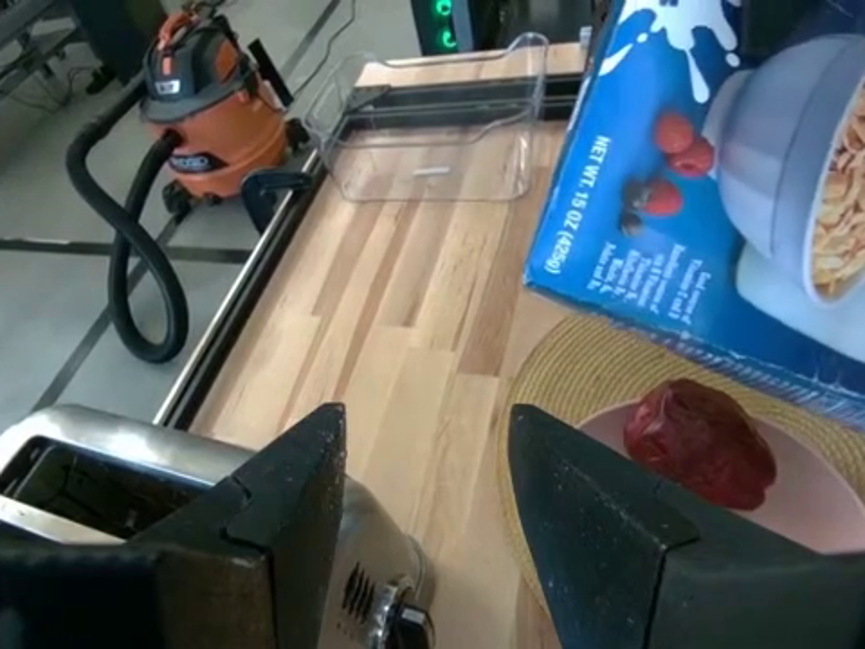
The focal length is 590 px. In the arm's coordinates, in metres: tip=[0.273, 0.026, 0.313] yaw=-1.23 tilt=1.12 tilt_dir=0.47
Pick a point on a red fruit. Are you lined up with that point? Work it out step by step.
Red fruit: at (700, 442)
Where the gripper would land, going straight down: below the picture
Offset right in the picture ≈ 0.120 m
Offset up in the picture ≈ 0.129 m
Picture right, in the arm's axes = (cos(yaw), sin(yaw)) = (cos(-1.23), sin(-1.23)) = (0.334, -0.942)
Picture up, in the arm's axes = (-sin(yaw), cos(yaw)) = (0.942, 0.334)
Move = offset right × picture right + offset up × picture up = 0.120 × (0.334, -0.942) + 0.129 × (0.942, 0.334) = (0.162, -0.070) m
New position = tip + move = (0.273, 0.026) + (0.162, -0.070) = (0.435, -0.044) m
Length of the move = √(0.162² + (-0.070)²) = 0.176 m
Lined up (within 0.02 m)? 0.176 ≥ 0.02, so no
